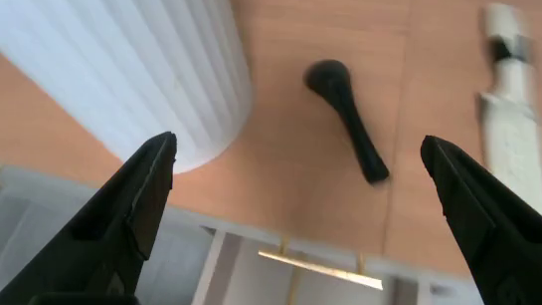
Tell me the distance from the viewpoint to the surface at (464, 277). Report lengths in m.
0.244m

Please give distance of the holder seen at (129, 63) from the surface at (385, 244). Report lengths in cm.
22.9cm

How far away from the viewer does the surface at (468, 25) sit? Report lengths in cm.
35.9cm

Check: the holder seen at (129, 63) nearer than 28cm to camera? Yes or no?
yes

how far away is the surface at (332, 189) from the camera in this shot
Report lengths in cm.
28.3cm

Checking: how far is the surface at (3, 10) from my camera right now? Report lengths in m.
0.162m

